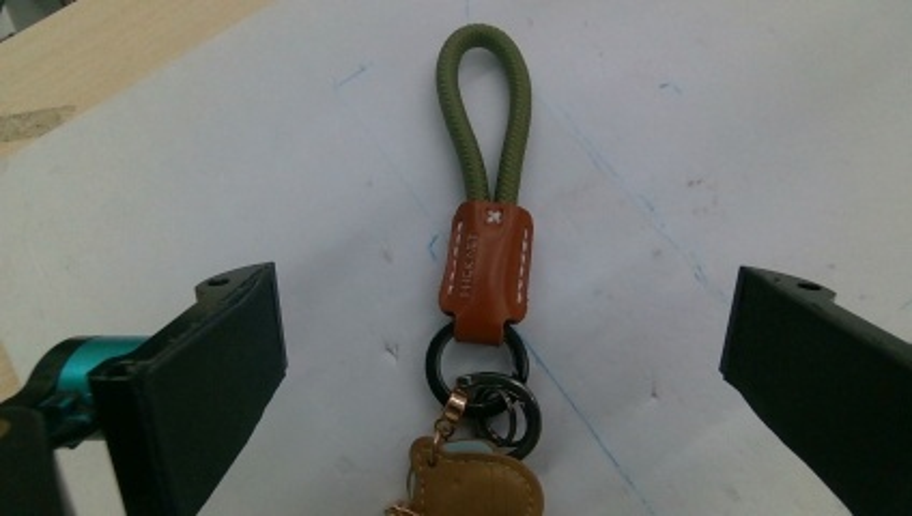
The tan leather tag at [489, 256] is roughly 2.2 cm across.
The estimate for the length of the tan leather tag at [489, 256] is 3.9 cm.
